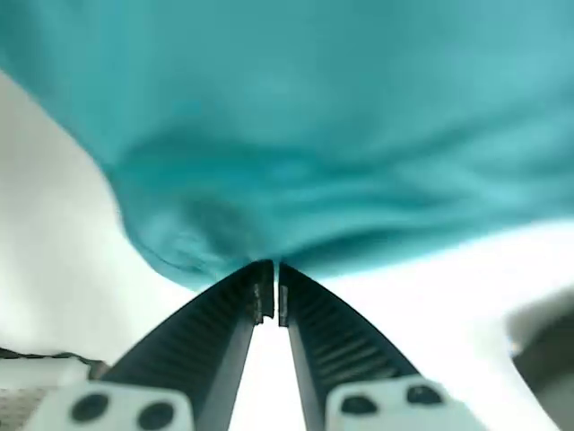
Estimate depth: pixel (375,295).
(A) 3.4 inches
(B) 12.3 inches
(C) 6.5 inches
C
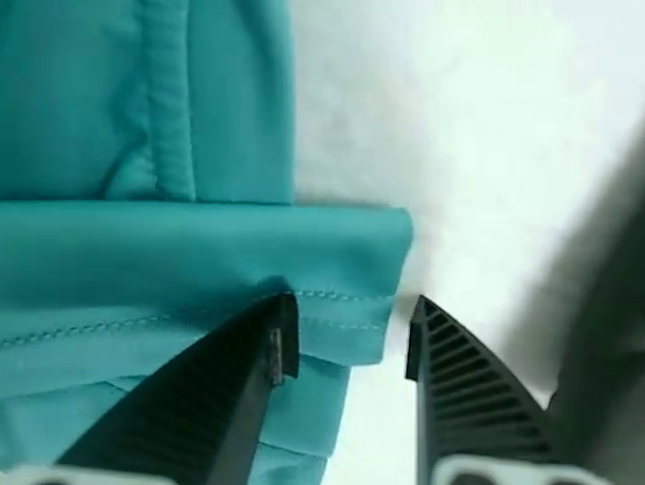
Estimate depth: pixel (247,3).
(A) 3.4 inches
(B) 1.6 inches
A
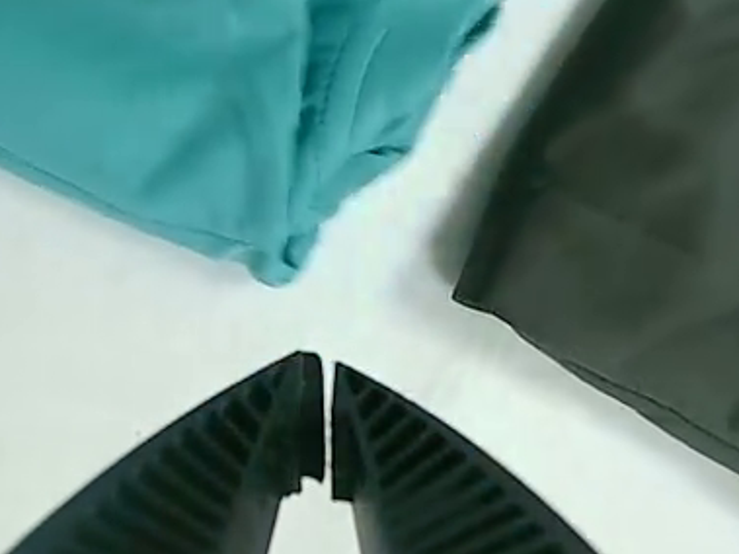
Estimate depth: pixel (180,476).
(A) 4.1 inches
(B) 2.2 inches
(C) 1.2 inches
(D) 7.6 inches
A
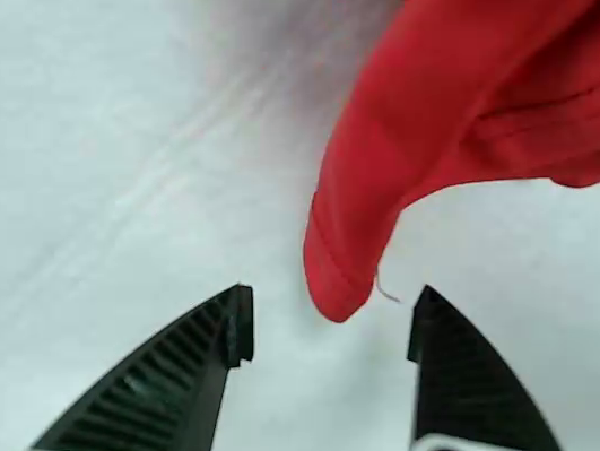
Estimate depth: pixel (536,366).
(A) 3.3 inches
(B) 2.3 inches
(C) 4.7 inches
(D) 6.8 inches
D
